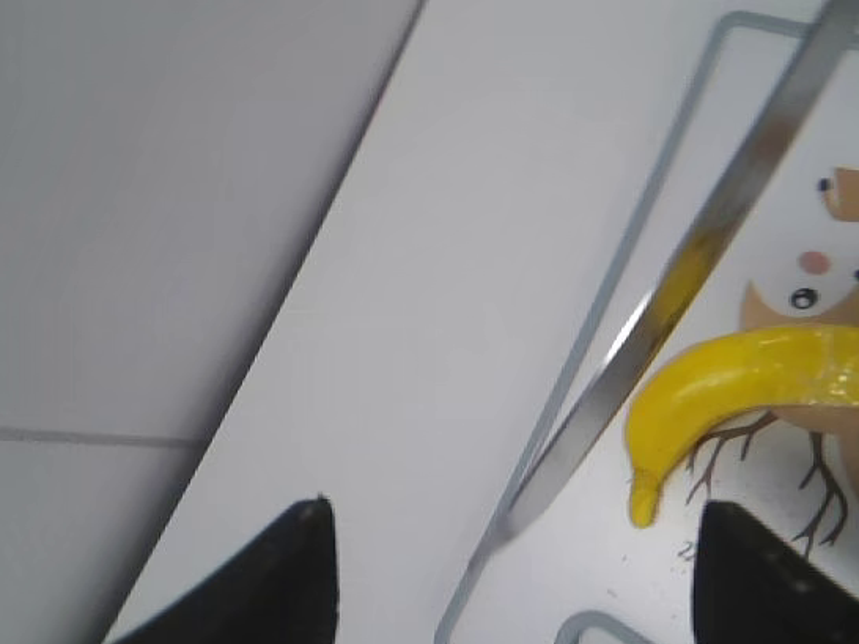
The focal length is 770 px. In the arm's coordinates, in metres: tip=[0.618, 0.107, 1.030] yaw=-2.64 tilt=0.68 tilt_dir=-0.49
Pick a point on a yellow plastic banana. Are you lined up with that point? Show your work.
Yellow plastic banana: at (793, 366)
Where the gripper would land, going straight down: (733, 531)
Offset right in the picture ≈ 0.031 m
Offset up in the picture ≈ 0.067 m
Picture right, in the arm's axes = (cos(yaw), sin(yaw)) = (cos(-2.64), sin(-2.64)) = (-0.877, -0.481)
Picture up, in the arm's axes = (-sin(yaw), cos(yaw)) = (0.481, -0.877)
Move = offset right × picture right + offset up × picture up = 0.031 × (-0.877, -0.481) + 0.067 × (0.481, -0.877) = (0.005, -0.074) m
Goal = tip + move = (0.618, 0.107) + (0.005, -0.074) = (0.623, 0.033) m
Length of the move = √(0.005² + (-0.074)²) = 0.074 m
Lined up (within 0.02 m)? 0.074 ≥ 0.02, so no
